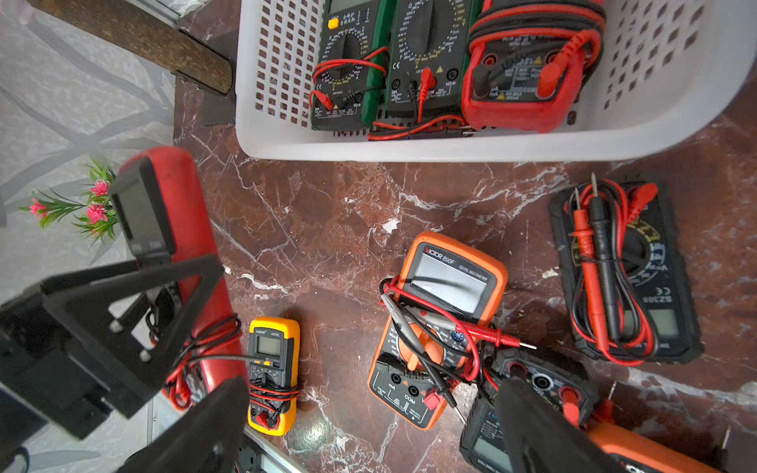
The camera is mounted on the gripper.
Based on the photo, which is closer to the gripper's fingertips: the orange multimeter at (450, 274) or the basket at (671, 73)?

The orange multimeter.

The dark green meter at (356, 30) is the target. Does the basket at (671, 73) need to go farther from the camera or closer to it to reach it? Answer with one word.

Farther.

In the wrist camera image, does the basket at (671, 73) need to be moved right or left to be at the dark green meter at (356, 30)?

Left.

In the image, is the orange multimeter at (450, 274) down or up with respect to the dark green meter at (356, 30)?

Down.

